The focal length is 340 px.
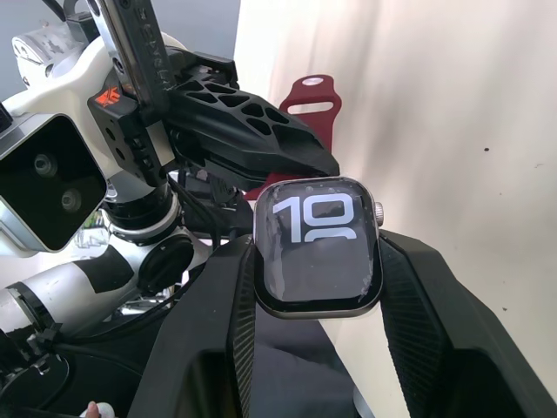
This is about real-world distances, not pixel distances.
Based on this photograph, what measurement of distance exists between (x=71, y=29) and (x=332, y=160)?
0.14 m

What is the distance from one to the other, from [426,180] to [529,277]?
61mm

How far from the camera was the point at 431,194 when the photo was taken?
158 millimetres

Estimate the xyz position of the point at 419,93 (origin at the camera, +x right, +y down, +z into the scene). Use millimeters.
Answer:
(71, -57, 171)

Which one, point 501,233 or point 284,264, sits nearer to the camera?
point 284,264

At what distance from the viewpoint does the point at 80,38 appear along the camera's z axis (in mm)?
161

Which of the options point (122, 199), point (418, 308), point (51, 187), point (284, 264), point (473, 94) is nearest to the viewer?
point (418, 308)

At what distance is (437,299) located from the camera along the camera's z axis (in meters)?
0.06

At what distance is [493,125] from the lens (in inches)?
5.17

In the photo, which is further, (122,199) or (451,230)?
(122,199)

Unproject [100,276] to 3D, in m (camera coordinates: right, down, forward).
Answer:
(-0.148, 0.058, 0.284)

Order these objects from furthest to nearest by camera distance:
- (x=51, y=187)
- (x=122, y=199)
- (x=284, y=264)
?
(x=122, y=199) > (x=51, y=187) > (x=284, y=264)

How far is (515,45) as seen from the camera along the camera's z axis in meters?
0.13

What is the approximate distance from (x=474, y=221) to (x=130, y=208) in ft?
0.77

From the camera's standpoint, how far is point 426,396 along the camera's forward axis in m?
0.06

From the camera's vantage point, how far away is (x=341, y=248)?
92mm

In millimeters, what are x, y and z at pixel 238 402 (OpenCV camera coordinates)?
(-7, 36, 63)

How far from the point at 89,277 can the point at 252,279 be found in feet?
0.80

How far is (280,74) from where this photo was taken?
0.40 m

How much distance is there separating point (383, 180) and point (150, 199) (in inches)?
7.03

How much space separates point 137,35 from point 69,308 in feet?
0.77

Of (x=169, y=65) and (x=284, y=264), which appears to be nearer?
(x=284, y=264)

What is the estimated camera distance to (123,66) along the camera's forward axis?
12.3cm
